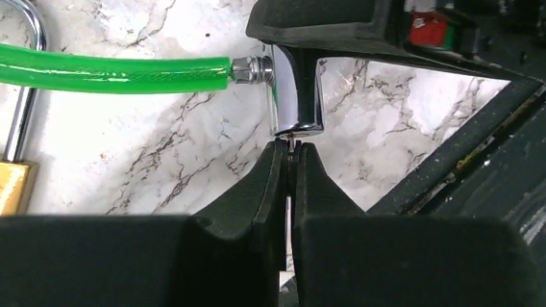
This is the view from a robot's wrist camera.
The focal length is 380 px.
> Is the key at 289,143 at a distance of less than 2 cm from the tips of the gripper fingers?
Yes.
